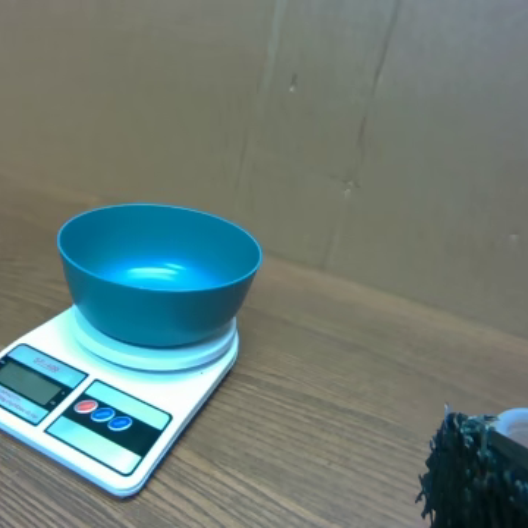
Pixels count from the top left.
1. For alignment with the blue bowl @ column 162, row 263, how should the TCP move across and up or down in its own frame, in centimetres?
4.6 centimetres to the left, 12.6 centimetres down.
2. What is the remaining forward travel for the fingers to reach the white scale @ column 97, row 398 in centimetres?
About 19.3 centimetres.
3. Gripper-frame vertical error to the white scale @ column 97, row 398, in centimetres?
15.6 centimetres down.
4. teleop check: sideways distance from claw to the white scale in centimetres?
7.8 centimetres to the left.
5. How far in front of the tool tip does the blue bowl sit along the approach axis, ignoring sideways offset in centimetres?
About 35.7 centimetres.
